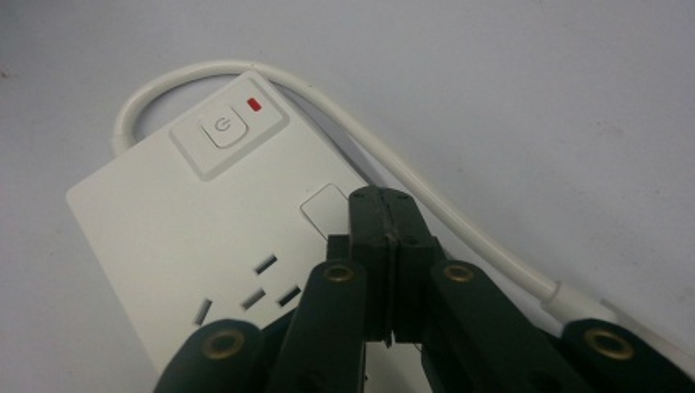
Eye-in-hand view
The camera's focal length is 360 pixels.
Measured point to point, the surface at <189, 72> and the surface at <458, 17> are 132 millimeters apart.
The surface at <384, 17> appears at a camera distance of 178 millimeters.
Comparing the surface at <335, 23> and the surface at <479, 243>, the more distant object is the surface at <335, 23>.
The surface at <335, 23> and the surface at <264, 315> are 143 millimeters apart.
